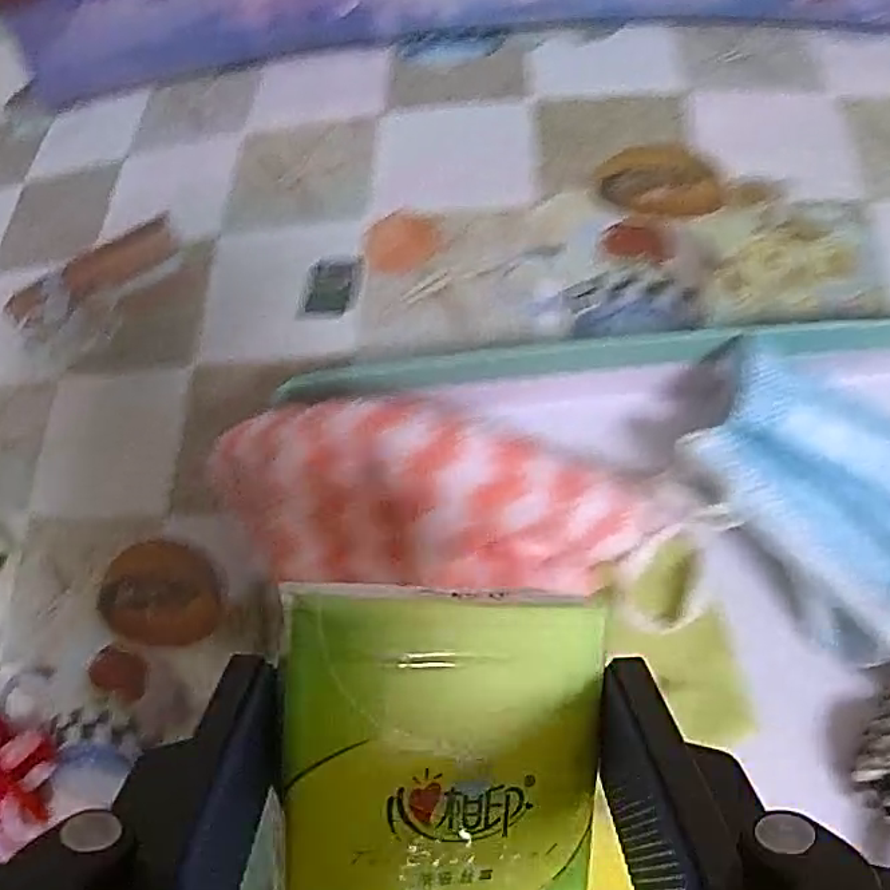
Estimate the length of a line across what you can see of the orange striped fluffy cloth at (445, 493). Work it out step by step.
Actual size ≈ 13.1 cm
Edge pixels: (213, 483), (662, 504)
Size in the image = √((662 - 213)² + (504 - 483)²) = 449 px
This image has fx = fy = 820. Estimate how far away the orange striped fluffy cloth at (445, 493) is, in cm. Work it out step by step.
Depth = focal length · actual size / size in the image = 820 · 13.1 / 449 = 23.9 cm
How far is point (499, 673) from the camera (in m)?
0.11
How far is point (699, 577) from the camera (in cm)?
23.6
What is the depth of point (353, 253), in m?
0.32
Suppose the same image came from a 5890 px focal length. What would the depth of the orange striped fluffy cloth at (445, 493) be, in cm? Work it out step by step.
Depth = focal length · actual size / size in the image = 5890 · 13.1 / 449 = 171.8 cm
